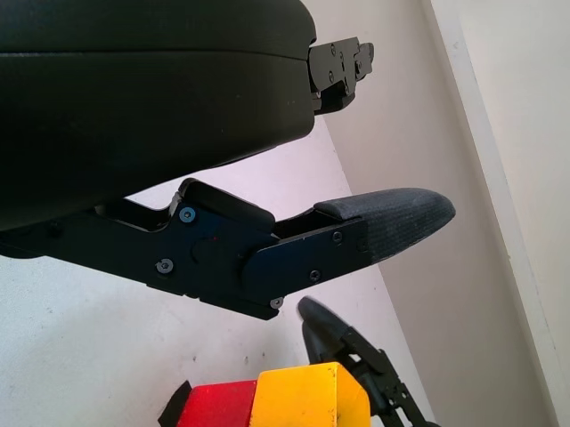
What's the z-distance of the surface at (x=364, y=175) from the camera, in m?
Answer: It's roughly 0.706 m from the lens.
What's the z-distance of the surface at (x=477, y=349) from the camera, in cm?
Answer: It's roughly 73.8 cm from the lens.
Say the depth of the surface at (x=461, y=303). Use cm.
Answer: Depth: 72.0 cm.
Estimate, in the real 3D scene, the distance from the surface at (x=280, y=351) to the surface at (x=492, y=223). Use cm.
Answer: That's roughly 53.4 cm.
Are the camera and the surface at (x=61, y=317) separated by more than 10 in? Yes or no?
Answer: No
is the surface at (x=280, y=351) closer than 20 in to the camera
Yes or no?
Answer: Yes
